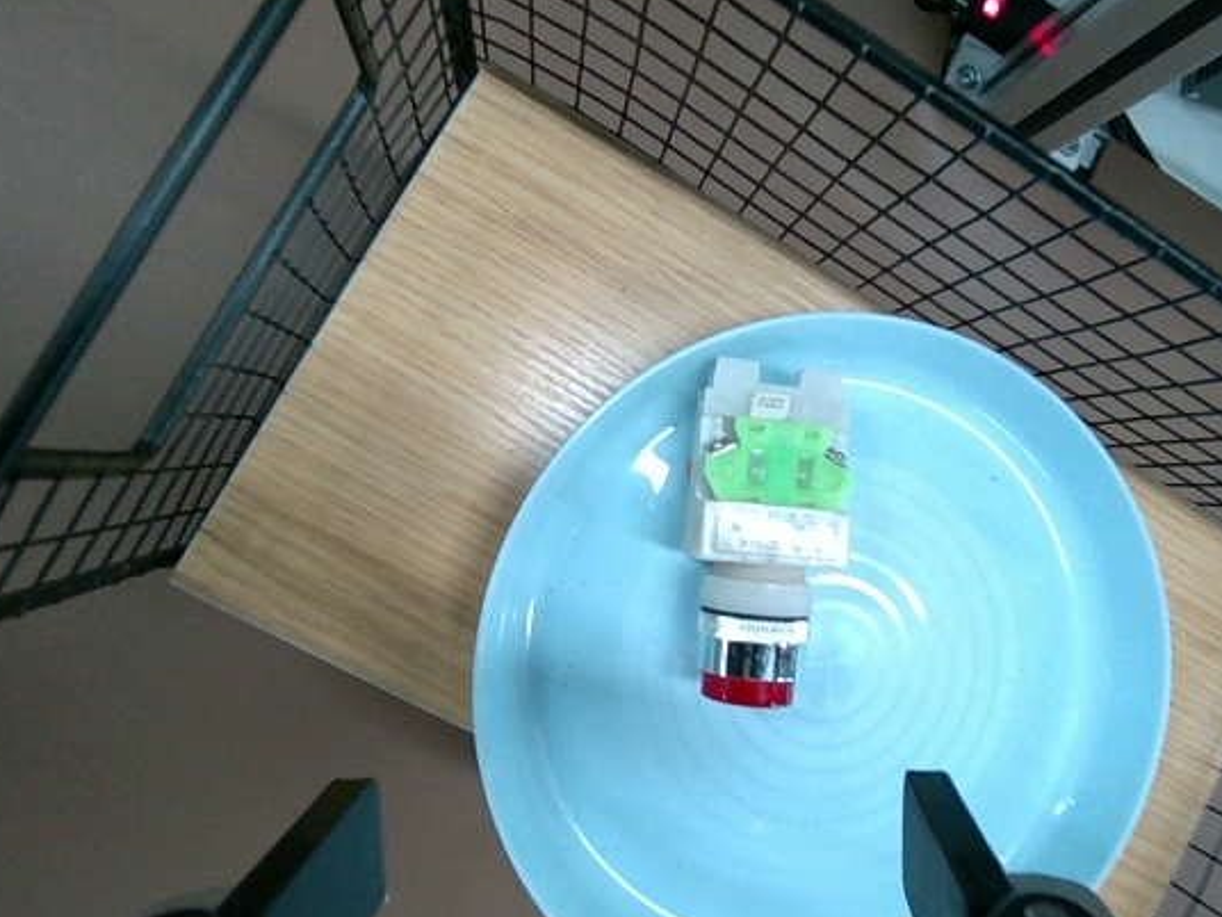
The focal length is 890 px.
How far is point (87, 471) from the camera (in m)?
0.158
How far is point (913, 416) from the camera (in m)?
0.240
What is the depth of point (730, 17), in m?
0.401
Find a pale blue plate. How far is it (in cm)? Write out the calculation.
Position in the image: (707, 847)
Edge pixels: (477, 655), (1168, 655)
Apparent size = 1168 - 477 = 691 px
Physical size: about 18.1 cm
Distance = focal length * physical size / apparent size = 890 * 18.1 / 691 = 23.3 cm
